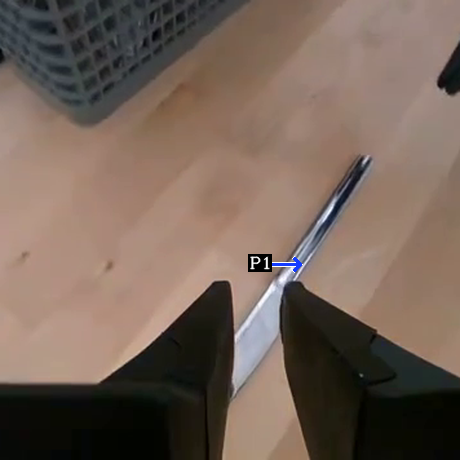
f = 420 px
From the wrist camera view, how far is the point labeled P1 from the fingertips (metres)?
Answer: 0.153
